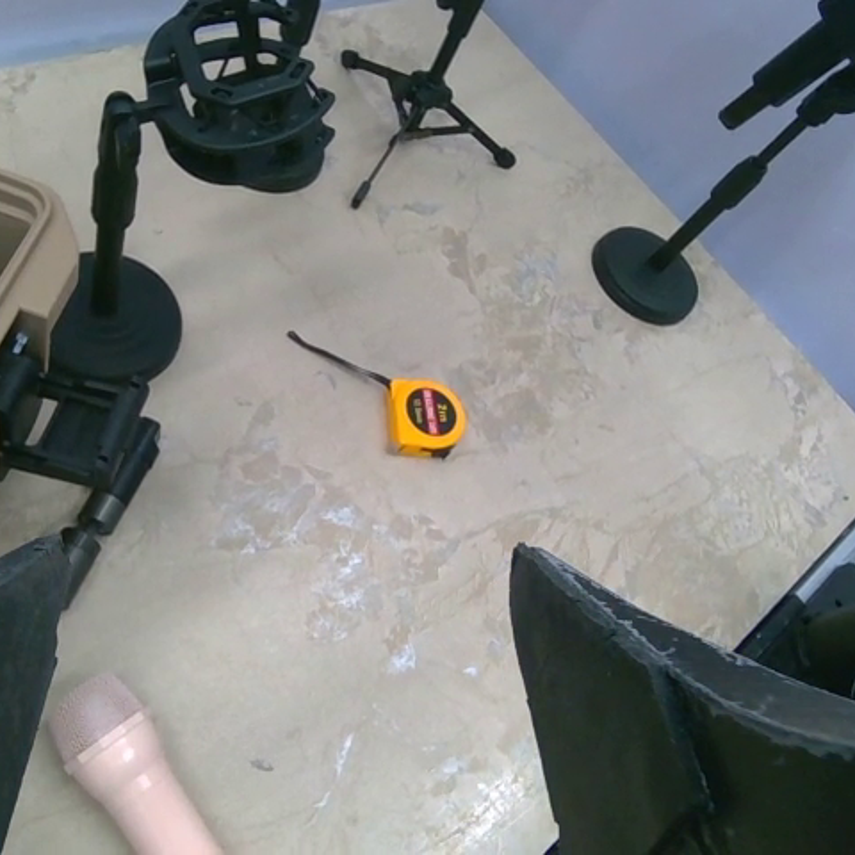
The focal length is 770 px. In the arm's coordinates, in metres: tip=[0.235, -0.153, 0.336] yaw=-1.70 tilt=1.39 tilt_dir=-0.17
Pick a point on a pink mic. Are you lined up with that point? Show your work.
Pink mic: pixel (105, 740)
Going straight down, the gripper lands at: (159, 766)
Gap right in the picture ≈ -0.027 m
Gap up in the picture ≈ 0.010 m
Picture right, in the arm's axes = (cos(yaw), sin(yaw)) = (cos(-1.70), sin(-1.70)) = (-0.129, -0.992)
Picture up, in the arm's axes = (-sin(yaw), cos(yaw)) = (0.992, -0.129)
Move = gap right × picture right + gap up × picture up = -0.027 × (-0.129, -0.992) + 0.010 × (0.992, -0.129) = (0.013, 0.025) m
Goal = tip + move = (0.235, -0.153) + (0.013, 0.025) = (0.248, -0.128) m
Length of the move = √(0.013² + 0.025²) = 0.028 m
Lined up (within 0.02 m)? 0.028 ≥ 0.02, so no
